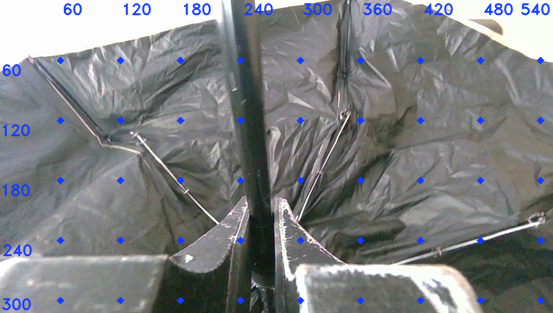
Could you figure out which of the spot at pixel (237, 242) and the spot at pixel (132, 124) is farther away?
The spot at pixel (132, 124).
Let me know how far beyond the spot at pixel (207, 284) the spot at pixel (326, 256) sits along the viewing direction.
Approximately 0.031m.
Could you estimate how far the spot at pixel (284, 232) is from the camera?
Approximately 0.095m.
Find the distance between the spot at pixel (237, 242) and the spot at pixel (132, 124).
Approximately 0.328m.
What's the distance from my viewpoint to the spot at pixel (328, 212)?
Approximately 0.295m.
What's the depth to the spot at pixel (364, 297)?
Approximately 0.030m.
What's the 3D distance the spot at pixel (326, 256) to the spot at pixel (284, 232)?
Approximately 0.024m.
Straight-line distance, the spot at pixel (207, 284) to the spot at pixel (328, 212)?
Approximately 0.262m.
